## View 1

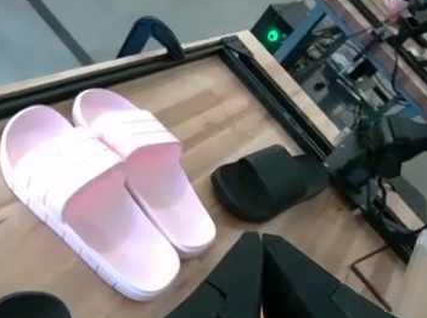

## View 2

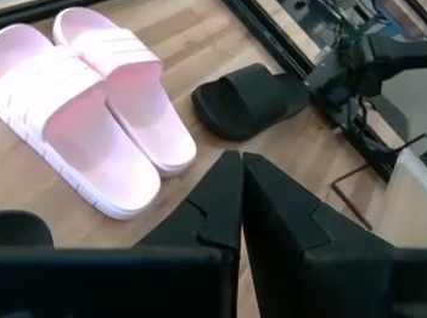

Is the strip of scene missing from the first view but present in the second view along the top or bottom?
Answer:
bottom
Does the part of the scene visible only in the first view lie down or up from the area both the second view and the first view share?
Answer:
up
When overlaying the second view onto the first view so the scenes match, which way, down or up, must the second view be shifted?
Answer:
down
